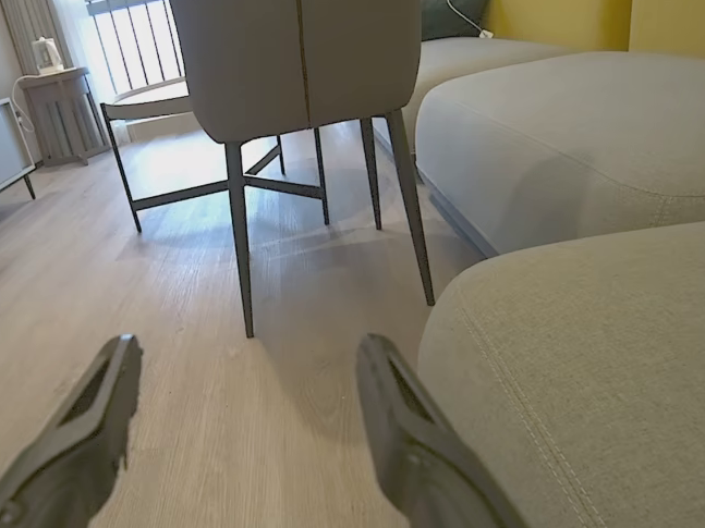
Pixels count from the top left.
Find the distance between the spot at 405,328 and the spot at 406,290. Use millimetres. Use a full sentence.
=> Between the spot at 405,328 and the spot at 406,290, the distance is 158 millimeters.
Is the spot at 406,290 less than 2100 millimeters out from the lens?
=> Yes
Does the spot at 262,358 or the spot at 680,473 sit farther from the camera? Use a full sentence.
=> Of the spot at 262,358 and the spot at 680,473, the more distant from the viewpoint is the spot at 262,358.
